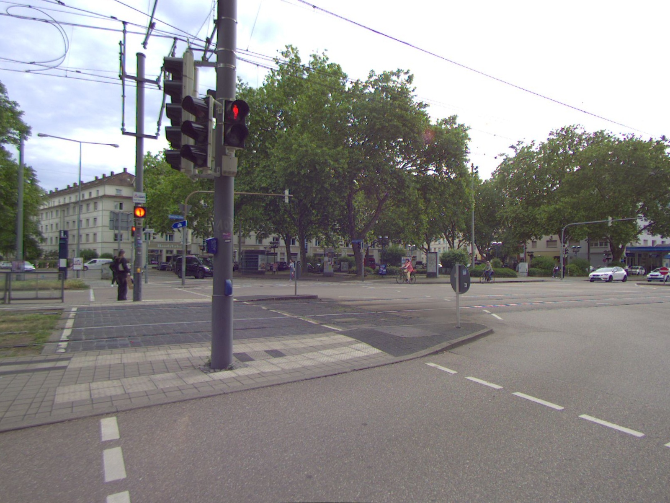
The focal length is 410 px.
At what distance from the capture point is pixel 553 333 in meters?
8.46

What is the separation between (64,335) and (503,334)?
8282 mm

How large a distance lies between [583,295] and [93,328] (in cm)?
1734

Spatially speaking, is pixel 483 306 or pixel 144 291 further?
pixel 144 291

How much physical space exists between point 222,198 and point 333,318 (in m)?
5.51

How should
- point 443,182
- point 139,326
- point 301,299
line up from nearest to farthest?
point 139,326 < point 301,299 < point 443,182

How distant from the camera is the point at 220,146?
494 centimetres

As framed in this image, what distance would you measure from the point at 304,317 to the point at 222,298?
504 cm

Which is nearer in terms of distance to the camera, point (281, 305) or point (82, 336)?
point (82, 336)

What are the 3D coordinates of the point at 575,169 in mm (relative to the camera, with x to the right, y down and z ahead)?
(34511, -11279, 59607)

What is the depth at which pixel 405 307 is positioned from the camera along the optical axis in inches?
484

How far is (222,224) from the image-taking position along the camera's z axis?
16.9 ft

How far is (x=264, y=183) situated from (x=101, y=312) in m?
27.1

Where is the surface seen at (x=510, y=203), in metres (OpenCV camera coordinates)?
(29.91, -7.92, 70.76)

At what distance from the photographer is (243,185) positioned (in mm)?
39741

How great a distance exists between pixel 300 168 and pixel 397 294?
17010 mm

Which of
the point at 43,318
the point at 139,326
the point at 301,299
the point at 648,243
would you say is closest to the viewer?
the point at 139,326

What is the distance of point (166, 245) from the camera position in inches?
3017

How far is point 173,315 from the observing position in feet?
34.2

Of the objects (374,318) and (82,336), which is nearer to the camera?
(82,336)

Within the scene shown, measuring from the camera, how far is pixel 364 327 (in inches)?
316

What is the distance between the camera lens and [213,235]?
512cm

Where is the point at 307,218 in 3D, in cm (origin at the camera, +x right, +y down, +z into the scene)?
(-331, -382, 4937)
